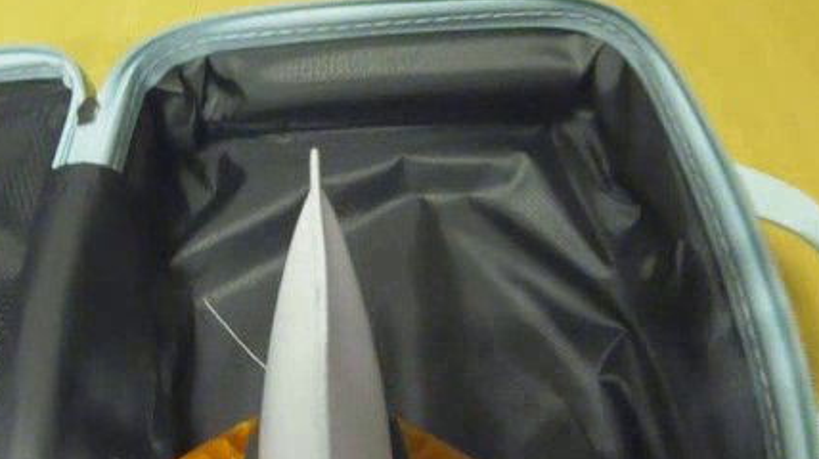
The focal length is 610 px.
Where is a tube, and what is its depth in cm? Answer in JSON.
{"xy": [322, 404], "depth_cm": 10.1}
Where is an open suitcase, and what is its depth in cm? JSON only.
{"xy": [743, 251], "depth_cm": 16.2}
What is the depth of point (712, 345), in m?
0.17
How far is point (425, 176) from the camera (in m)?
0.27
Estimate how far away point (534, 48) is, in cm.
24.4
